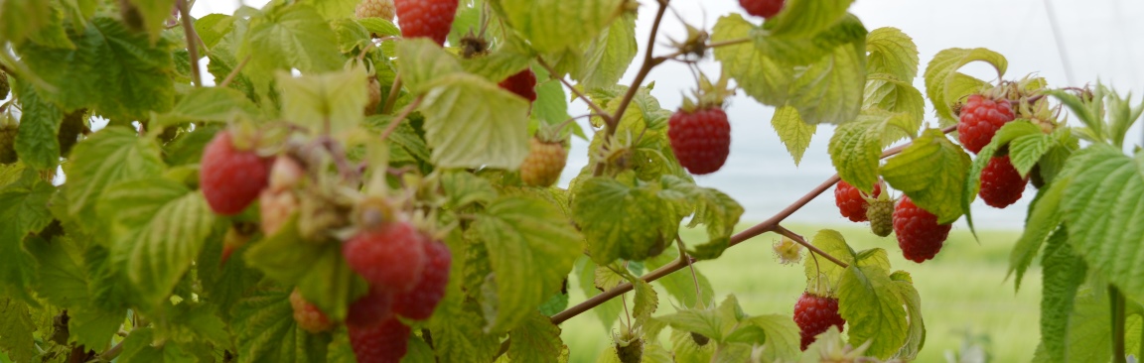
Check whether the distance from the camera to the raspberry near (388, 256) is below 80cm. yes
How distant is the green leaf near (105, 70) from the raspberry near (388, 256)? Roughly 17cm in a straight line.
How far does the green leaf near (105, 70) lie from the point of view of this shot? Around 48cm.
